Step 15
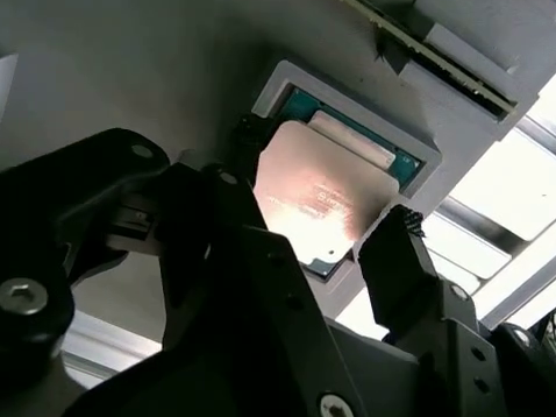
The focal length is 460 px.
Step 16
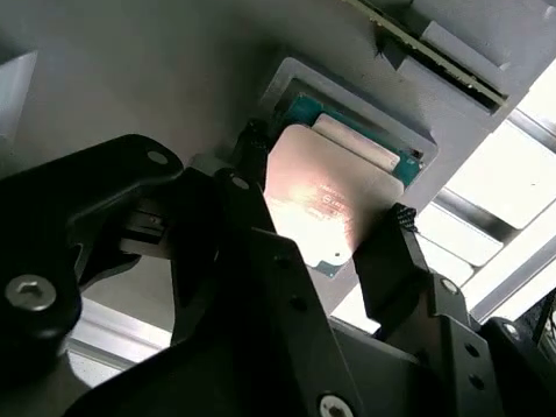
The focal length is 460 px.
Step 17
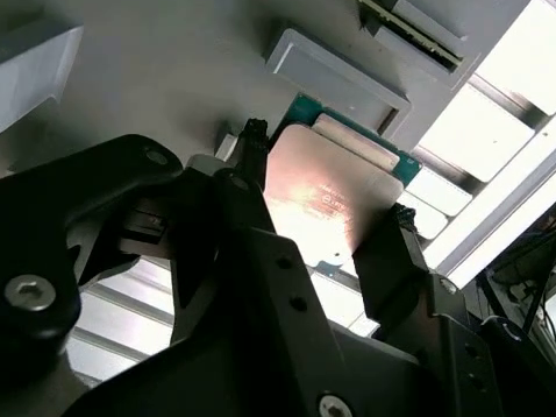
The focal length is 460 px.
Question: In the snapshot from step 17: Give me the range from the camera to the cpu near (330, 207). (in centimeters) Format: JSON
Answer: {"estimate_cm": 14.4}

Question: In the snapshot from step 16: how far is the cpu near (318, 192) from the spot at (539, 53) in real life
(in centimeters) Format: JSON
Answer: {"estimate_cm": 8.1}

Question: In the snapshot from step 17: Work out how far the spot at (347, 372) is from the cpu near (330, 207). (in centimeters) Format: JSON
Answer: {"estimate_cm": 7.9}

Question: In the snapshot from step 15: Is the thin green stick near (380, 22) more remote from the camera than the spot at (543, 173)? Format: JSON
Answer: {"estimate": false}

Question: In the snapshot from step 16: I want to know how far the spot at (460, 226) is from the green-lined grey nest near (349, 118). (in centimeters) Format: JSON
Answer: {"estimate_cm": 7.6}

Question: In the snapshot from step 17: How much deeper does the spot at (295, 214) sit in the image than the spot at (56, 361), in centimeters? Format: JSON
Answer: {"estimate_cm": 8.1}

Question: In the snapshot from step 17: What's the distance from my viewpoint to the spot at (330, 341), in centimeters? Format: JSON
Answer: {"estimate_cm": 7.3}

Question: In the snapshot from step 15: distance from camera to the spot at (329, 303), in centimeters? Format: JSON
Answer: {"estimate_cm": 18.6}

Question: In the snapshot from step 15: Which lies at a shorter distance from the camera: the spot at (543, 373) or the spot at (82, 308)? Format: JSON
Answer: {"estimate": "spot at (543, 373)"}

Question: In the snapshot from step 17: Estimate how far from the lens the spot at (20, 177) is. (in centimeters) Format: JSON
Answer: {"estimate_cm": 8.3}

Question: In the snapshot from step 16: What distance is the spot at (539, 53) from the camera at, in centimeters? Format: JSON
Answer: {"estimate_cm": 14.1}

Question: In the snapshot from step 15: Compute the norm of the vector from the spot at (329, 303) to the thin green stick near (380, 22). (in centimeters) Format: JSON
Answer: {"estimate_cm": 11.2}

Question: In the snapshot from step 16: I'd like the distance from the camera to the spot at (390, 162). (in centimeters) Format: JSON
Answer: {"estimate_cm": 13.9}

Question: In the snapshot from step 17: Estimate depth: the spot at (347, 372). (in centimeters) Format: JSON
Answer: {"estimate_cm": 6.9}

